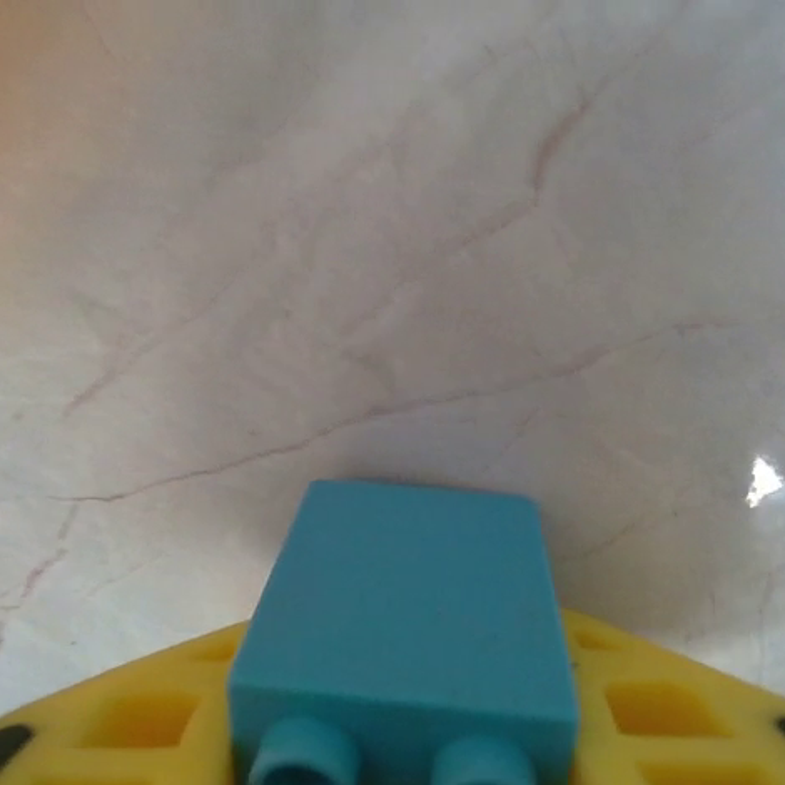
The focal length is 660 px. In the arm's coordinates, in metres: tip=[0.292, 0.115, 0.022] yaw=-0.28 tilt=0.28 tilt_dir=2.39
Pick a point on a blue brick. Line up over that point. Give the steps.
Blue brick: pixel (403, 675)
Going straight down, the gripper lands at: (415, 601)
Gap right in the image ≈ 0.006 m
Gap up in the image ≈ 0.017 m (as if seen from straight overhead; perspective puts the point's pixel below the landing spot)
Image right, in the arm's axes = (cos(yaw), sin(yaw)) = (cos(-0.28), sin(-0.28)) = (0.961, -0.276)
Image up, in the arm's axes = (-sin(yaw), cos(yaw)) = (0.276, 0.961)
Move = gap right * image right + gap up * image up = 0.006 * (0.961, -0.276) + 0.017 * (0.276, 0.961) = (0.010, 0.015) m
Goal = tip + move = (0.292, 0.115) + (0.010, 0.015) = (0.302, 0.130) m
Distance to move = sqrt(0.010^2 + 0.015^2) = 0.018 m
Already lined up (within 0.02 m)? 0.018 < 0.02, so yes
